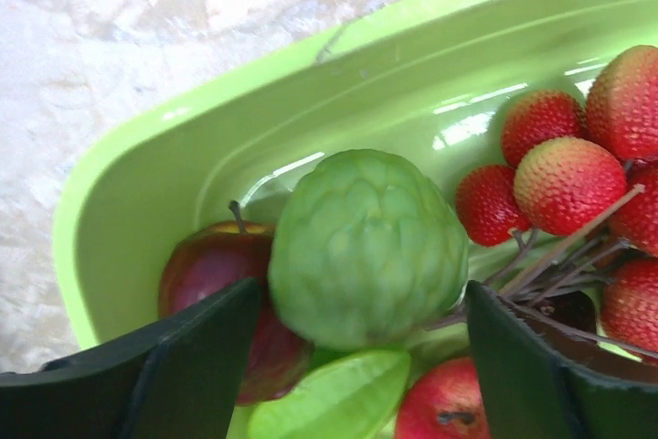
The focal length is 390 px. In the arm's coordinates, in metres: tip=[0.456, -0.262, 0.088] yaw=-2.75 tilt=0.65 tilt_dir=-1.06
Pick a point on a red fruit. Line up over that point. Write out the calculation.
Red fruit: pixel (642, 104)
Where the gripper would land: (360, 287)
Error right in the picture ≈ 0.097 m
Error up in the picture ≈ 0.068 m
Picture right, in the arm's axes = (cos(yaw), sin(yaw)) = (cos(-2.75), sin(-2.75)) = (-0.924, -0.382)
Picture up, in the arm's axes = (-sin(yaw), cos(yaw)) = (0.382, -0.924)
Move = error right · picture right + error up · picture up = 0.097 · (-0.924, -0.382) + 0.068 · (0.382, -0.924) = (-0.064, -0.100) m
Goal = tip + move = (0.456, -0.262) + (-0.064, -0.100) = (0.392, -0.362) m
Distance to move = √((-0.064)² + (-0.100)²) = 0.119 m
Lined up before moving (within 0.02 m)? 0.119 ≥ 0.02, so no
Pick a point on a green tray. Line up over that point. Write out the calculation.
Green tray: pixel (398, 84)
Where the gripper would land: (360, 287)
Error right in the picture ≈ 0.012 m
Error up in the picture ≈ 0.078 m
Picture right, in the arm's axes = (cos(yaw), sin(yaw)) = (cos(-2.75), sin(-2.75)) = (-0.924, -0.382)
Picture up, in the arm's axes = (-sin(yaw), cos(yaw)) = (0.382, -0.924)
Move = error right · picture right + error up · picture up = 0.012 · (-0.924, -0.382) + 0.078 · (0.382, -0.924) = (0.019, -0.077) m
Goal = tip + move = (0.456, -0.262) + (0.019, -0.077) = (0.475, -0.339) m
Distance to move = √(0.019² + (-0.077)²) = 0.079 m
Lined up before moving (within 0.02 m)? 0.079 ≥ 0.02, so no
